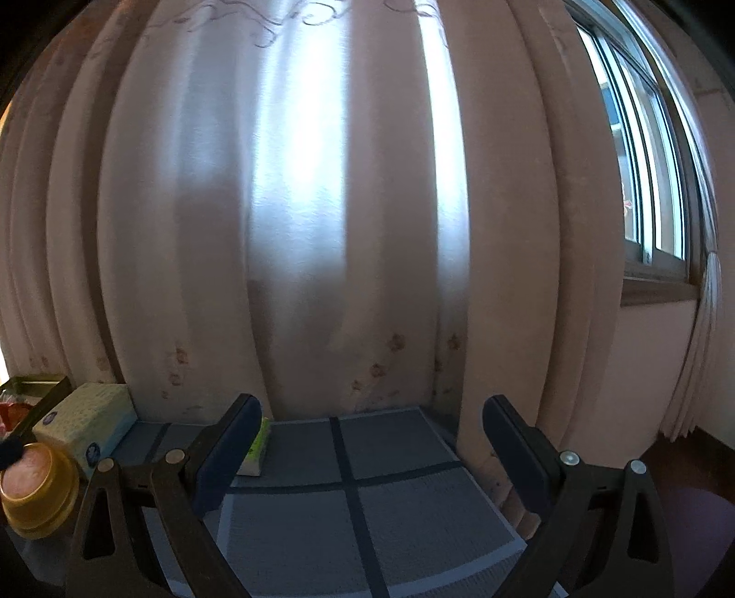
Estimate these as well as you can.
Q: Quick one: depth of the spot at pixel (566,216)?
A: 15.4 centimeters
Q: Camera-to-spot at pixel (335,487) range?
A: 20.2 centimeters
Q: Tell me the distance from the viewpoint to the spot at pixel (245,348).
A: 26.0 centimeters
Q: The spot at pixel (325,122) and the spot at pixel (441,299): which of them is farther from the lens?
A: the spot at pixel (441,299)
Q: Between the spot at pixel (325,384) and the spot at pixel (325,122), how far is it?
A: 26.5 centimeters
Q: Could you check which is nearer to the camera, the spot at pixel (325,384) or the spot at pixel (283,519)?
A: the spot at pixel (283,519)
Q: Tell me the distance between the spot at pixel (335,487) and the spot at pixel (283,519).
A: 5.2 centimeters
